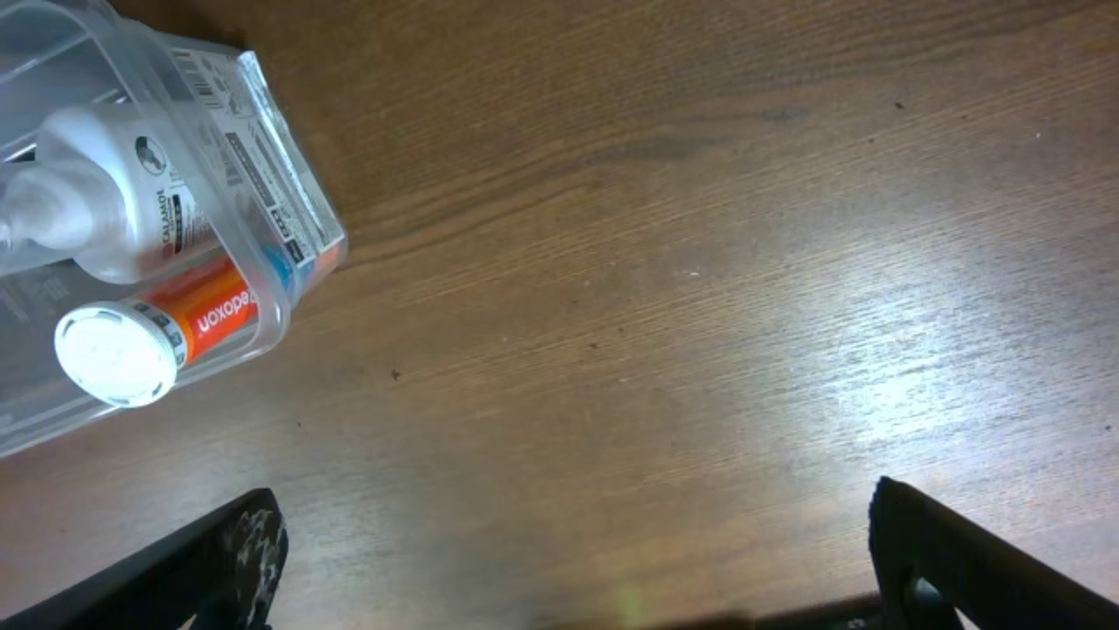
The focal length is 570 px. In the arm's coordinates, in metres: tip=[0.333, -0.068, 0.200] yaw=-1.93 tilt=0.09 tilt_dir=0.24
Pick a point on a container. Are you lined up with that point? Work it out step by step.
Container: pixel (83, 58)
Where the gripper would land: (577, 237)
Error right in the image ≈ -0.177 m
Error up in the image ≈ 0.081 m
Image right, in the arm's axes = (cos(yaw), sin(yaw)) = (cos(-1.93), sin(-1.93)) = (-0.352, -0.936)
Image up, in the arm's axes = (-sin(yaw), cos(yaw)) = (0.936, -0.352)
Move = error right × image right + error up × image up = -0.177 × (-0.352, -0.936) + 0.081 × (0.936, -0.352) = (0.138, 0.137) m
Target = tip + move = (0.333, -0.068) + (0.138, 0.137) = (0.471, 0.069) m
Length of the move = √(0.138² + 0.137²) = 0.194 m
Lined up (within 0.02 m)? 0.194 ≥ 0.02, so no
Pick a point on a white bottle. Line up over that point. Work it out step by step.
White bottle: pixel (98, 203)
Where the gripper would land: (577, 237)
Error right in the image ≈ -0.158 m
Error up in the image ≈ 0.035 m
Image right, in the arm's axes = (cos(yaw), sin(yaw)) = (cos(-1.93), sin(-1.93)) = (-0.352, -0.936)
Image up, in the arm's axes = (-sin(yaw), cos(yaw)) = (0.936, -0.352)
Move = error right × image right + error up × image up = -0.158 × (-0.352, -0.936) + 0.035 × (0.936, -0.352) = (0.088, 0.136) m
Target = tip + move = (0.333, -0.068) + (0.088, 0.136) = (0.421, 0.068) m
Length of the move = √(0.088² + 0.136²) = 0.162 m
Lined up before moving (within 0.02 m)? 0.162 ≥ 0.02, so no
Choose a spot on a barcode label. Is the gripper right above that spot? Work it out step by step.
Barcode label: pixel (184, 60)
Where the gripper would land: (577, 237)
Error right in the image ≈ -0.148 m
Error up in the image ≈ 0.081 m
Image right, in the arm's axes = (cos(yaw), sin(yaw)) = (cos(-1.93), sin(-1.93)) = (-0.352, -0.936)
Image up, in the arm's axes = (-sin(yaw), cos(yaw)) = (0.936, -0.352)
Move = error right × image right + error up × image up = -0.148 × (-0.352, -0.936) + 0.081 × (0.936, -0.352) = (0.128, 0.110) m
Target = tip + move = (0.333, -0.068) + (0.128, 0.110) = (0.461, 0.042) m
Length of the move = √(0.128² + 0.110²) = 0.169 m
Lined up (within 0.02 m)? 0.169 ≥ 0.02, so no
